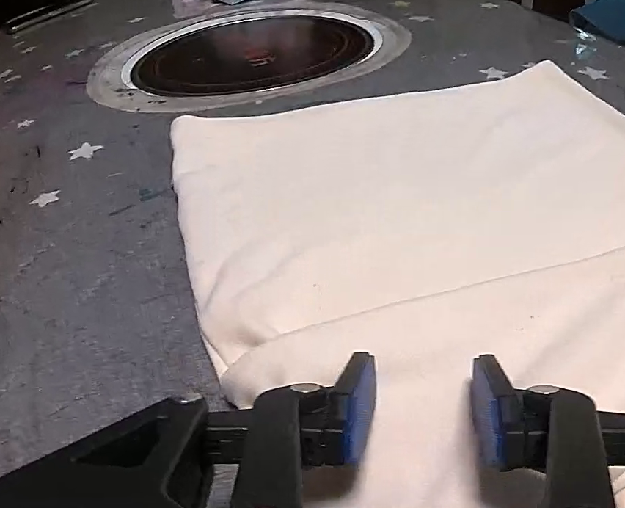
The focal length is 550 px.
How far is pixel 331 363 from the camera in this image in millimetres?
167

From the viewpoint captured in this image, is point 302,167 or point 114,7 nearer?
point 302,167

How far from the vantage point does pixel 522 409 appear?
0.334 feet

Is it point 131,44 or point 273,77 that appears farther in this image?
point 131,44

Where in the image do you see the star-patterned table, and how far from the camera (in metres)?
[17,232], 0.287 metres

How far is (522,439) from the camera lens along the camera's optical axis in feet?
0.31

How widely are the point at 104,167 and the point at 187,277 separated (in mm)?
140

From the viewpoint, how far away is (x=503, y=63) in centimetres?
42.3

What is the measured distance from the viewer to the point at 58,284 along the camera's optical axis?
0.25 m

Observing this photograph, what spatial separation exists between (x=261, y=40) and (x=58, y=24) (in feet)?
1.37

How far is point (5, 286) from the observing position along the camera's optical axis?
24.9 centimetres

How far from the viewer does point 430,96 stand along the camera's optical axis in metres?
0.36

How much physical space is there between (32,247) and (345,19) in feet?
1.41

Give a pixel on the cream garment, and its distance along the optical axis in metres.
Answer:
[420,217], 0.252 metres

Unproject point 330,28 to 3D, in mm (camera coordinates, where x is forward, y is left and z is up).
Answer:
(538, -12, 234)

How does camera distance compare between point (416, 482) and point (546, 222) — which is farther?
point (546, 222)

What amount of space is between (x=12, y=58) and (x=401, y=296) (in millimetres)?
655

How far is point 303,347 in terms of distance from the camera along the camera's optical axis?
172 mm

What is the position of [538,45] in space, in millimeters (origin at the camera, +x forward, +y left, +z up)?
(465, -212, 203)
